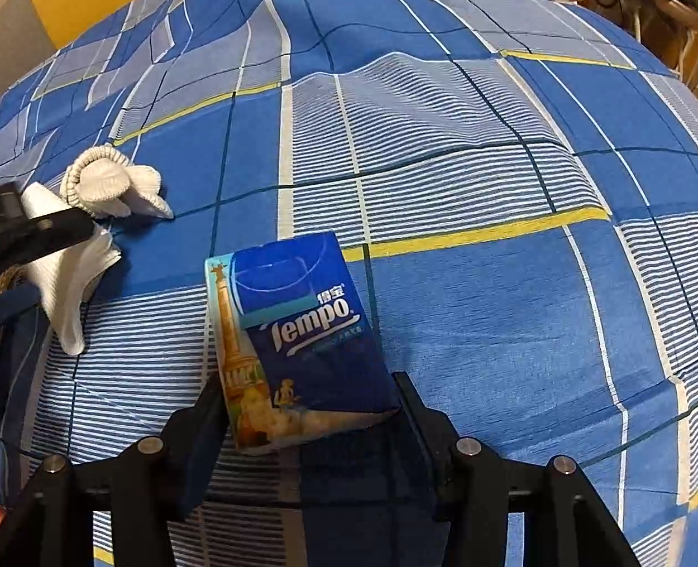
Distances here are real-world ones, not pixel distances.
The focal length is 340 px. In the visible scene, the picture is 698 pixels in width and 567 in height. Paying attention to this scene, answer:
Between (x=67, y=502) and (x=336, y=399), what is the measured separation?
0.077m

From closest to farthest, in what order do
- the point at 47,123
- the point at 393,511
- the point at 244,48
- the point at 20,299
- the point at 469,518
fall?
the point at 469,518
the point at 393,511
the point at 20,299
the point at 244,48
the point at 47,123

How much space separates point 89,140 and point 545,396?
1.369ft

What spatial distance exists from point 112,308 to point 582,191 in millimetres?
268

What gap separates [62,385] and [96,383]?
3.4 cm

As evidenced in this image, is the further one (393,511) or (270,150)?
(270,150)

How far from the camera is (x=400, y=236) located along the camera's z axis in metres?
0.153

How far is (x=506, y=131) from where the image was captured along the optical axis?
0.169 metres

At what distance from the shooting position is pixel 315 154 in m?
0.184

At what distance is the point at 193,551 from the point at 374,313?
0.429 feet

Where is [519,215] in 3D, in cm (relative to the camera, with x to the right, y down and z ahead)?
(8.2, -3.2, 14.7)

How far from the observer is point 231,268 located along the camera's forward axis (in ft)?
0.384

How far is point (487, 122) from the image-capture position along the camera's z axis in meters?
0.174

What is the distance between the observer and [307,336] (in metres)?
0.104

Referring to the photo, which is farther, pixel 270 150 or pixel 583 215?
pixel 270 150

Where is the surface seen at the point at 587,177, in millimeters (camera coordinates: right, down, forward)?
(134, -58, 150)

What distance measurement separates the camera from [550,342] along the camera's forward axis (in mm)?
121

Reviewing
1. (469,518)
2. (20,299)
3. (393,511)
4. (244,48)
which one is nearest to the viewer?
(469,518)

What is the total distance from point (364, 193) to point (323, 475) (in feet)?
0.419

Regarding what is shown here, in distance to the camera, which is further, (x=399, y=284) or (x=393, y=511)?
(x=399, y=284)

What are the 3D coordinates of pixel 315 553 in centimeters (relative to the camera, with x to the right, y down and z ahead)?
(-0.9, 10.0, 9.9)

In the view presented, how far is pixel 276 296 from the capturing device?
0.111 meters

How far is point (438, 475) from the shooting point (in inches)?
2.75
